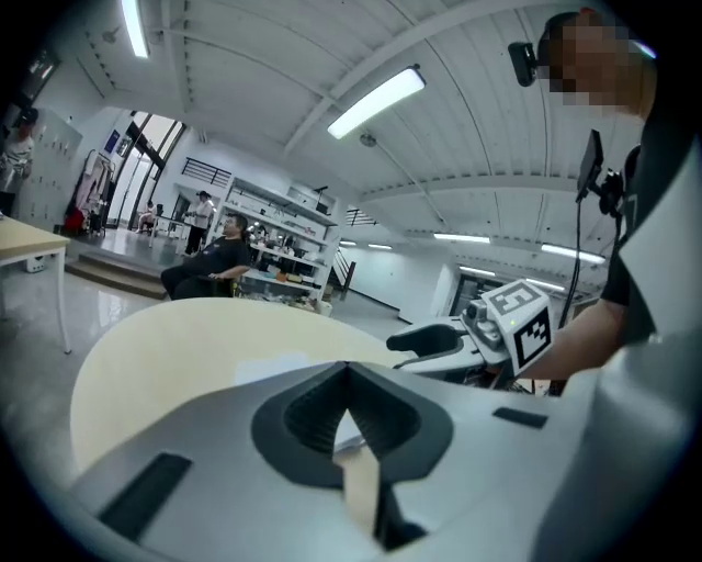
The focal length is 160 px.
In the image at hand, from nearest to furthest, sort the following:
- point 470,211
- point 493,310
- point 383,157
point 493,310 → point 383,157 → point 470,211

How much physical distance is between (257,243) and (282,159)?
5.404 ft

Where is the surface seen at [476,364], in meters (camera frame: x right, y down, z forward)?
(0.123, 0.081, 0.125)

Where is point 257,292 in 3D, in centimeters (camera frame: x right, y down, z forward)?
(-148.8, 19.5, 249.7)

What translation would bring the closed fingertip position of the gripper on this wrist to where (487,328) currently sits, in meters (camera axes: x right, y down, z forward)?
(0.146, 0.000, 0.038)

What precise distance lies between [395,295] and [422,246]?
178.5 cm

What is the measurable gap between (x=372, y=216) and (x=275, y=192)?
2464 mm

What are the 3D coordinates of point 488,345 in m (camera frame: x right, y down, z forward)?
(0.146, 0.067, 0.136)

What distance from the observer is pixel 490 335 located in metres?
0.14

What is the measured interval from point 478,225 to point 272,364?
4.03 metres

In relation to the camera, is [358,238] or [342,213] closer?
[342,213]

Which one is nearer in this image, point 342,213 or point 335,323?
point 335,323

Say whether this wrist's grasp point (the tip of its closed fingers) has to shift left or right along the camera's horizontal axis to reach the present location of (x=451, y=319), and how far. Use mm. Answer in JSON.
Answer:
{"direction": "right", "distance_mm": 134}

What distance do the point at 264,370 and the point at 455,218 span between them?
12.937 feet

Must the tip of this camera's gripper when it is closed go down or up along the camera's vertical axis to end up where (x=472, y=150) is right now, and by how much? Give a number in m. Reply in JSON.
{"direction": "up", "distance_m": 1.563}

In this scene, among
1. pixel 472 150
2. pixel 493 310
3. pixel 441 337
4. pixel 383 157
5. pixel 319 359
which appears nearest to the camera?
pixel 493 310

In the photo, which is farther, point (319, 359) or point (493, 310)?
point (319, 359)

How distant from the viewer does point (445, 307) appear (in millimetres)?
4915

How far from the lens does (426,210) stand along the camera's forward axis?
3.17 m

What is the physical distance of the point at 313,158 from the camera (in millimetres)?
2578

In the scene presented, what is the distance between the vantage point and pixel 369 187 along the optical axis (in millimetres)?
3094

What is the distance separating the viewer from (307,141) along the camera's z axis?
2.11 m

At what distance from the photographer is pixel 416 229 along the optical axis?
437.1 cm

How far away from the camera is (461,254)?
4.57 metres

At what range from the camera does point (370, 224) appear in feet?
16.81

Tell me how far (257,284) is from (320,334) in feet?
8.43

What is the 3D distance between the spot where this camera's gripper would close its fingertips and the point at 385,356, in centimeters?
59.3
